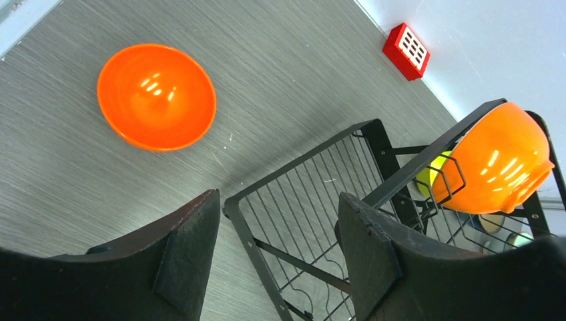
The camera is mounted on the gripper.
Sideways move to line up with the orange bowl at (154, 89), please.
0.144m to the left
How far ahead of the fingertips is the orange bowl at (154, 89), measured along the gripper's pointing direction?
0.191m
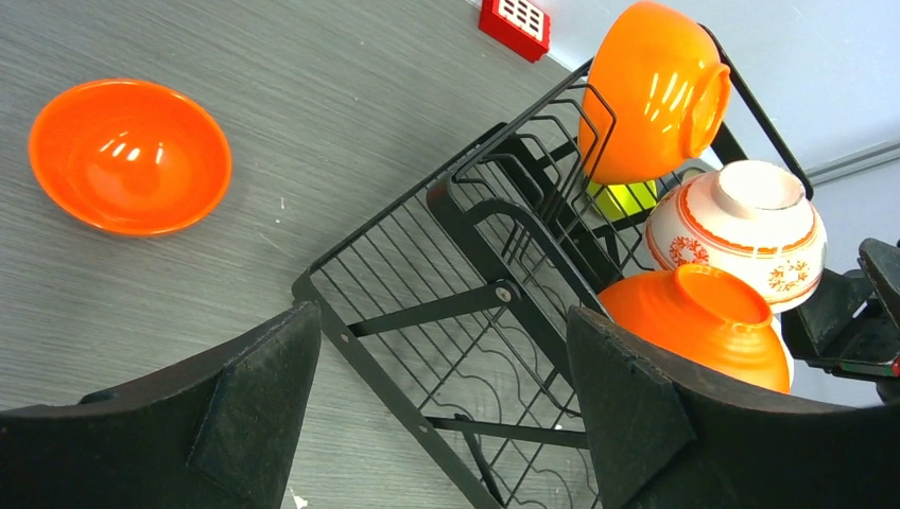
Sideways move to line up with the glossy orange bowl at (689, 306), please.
0.118m to the right
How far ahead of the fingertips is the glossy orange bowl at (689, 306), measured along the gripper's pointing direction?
0.041m
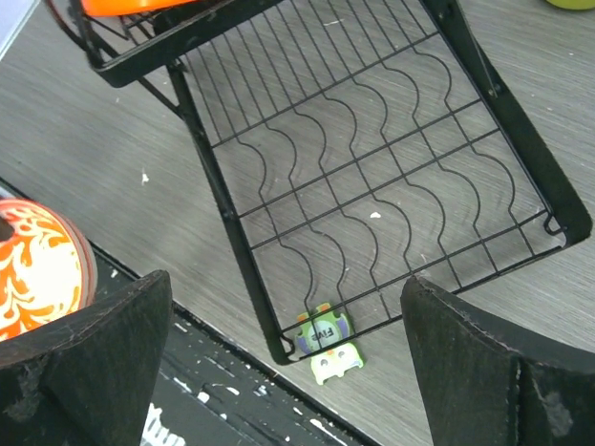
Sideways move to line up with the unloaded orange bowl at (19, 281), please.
0.218m to the left
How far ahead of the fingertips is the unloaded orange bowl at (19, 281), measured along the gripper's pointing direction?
0.101m
